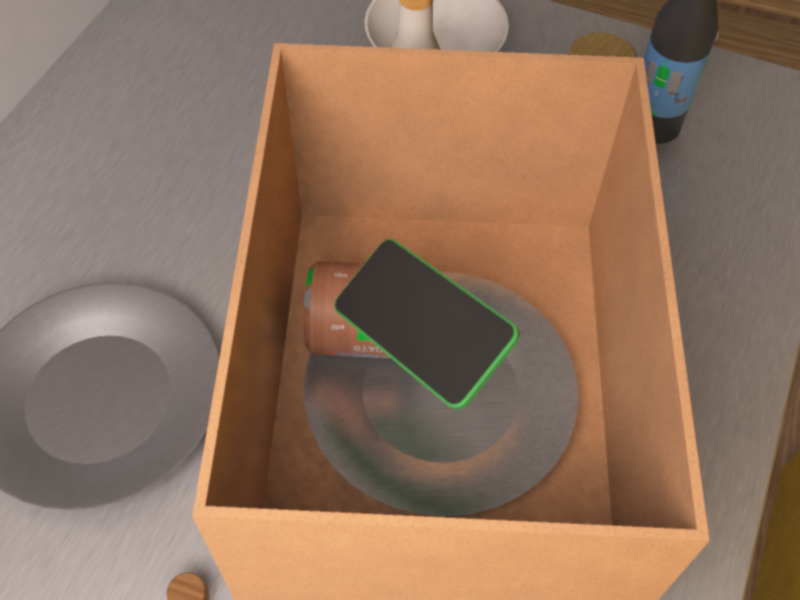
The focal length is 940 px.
Operator: The surface at <649, 263> and the surface at <343, 501>: distance?
(A) 54.7cm (B) 165.2cm (C) 95.1cm (D) 31.5cm
Robot: (D)
Operator: So is the phone near <427, 323> further from the camera than 32cm, would you say?
(A) Yes (B) No
Robot: (A)
Operator: Is distance camera to the plate near <101, 394> smaller than 41cm?
(A) Yes (B) No
Robot: (B)
Operator: distance the phone near <427, 323> and the surface at <552, 177>
(A) 24.1cm (B) 12.0cm
Robot: (A)
Operator: Tell me the distance from the viewpoint to the surface at <91, 285>.
(A) 62.0cm (B) 87.2cm (C) 31.3cm (D) 44.1cm
Robot: (B)
Operator: The surface at <552, 177> or the surface at <175, 545>: which one is farther away from the camera?
(A) the surface at <552, 177> (B) the surface at <175, 545>
Robot: (A)
Operator: From the camera's point of view, is the surface at <397, 459> or the surface at <613, 11> farther away?
(A) the surface at <397, 459> (B) the surface at <613, 11>
Robot: (B)
Operator: Estimate how far the surface at <397, 459> lies from the plate near <101, 394> in the physical scene.
(A) 26.9cm (B) 46.4cm
Robot: (A)
